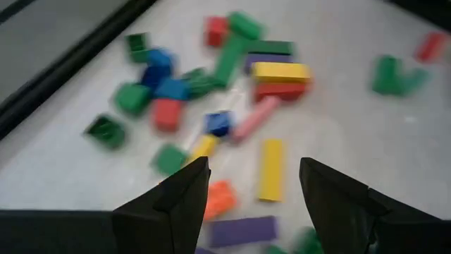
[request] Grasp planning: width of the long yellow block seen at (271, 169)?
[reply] Somewhere near 1.1 inches.
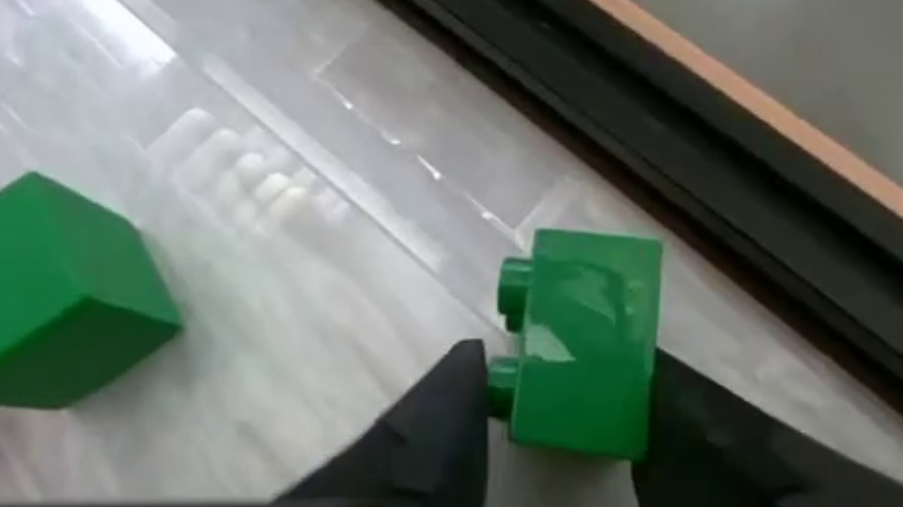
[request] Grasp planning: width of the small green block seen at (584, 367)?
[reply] Somewhere near 0.8 inches.
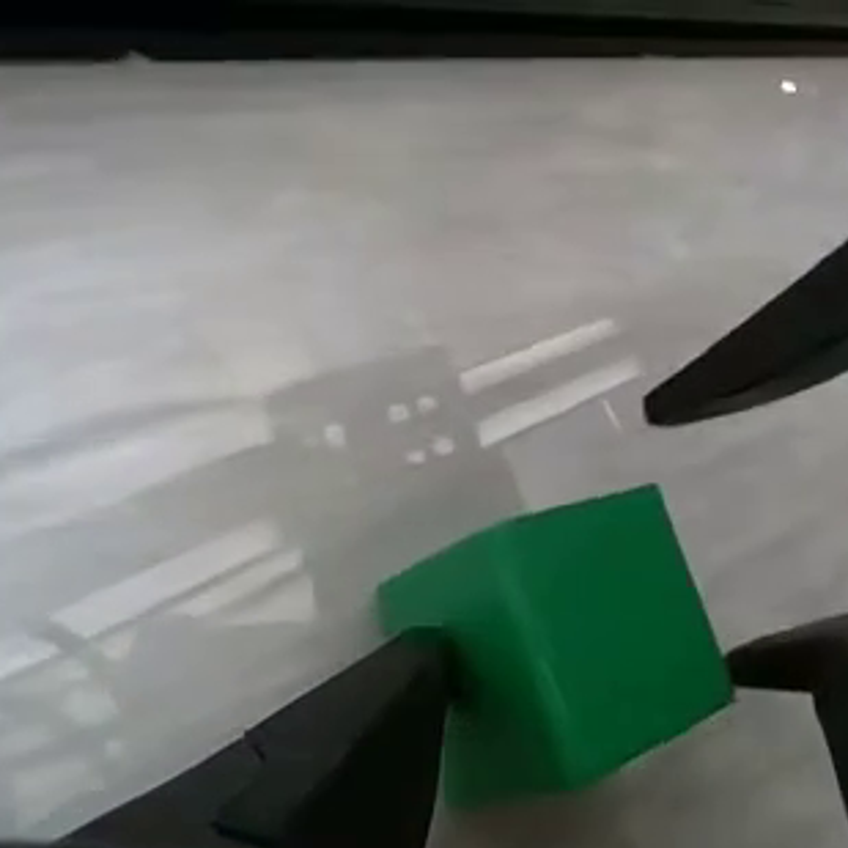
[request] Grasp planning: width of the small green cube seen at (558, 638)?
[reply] Somewhere near 1.2 inches.
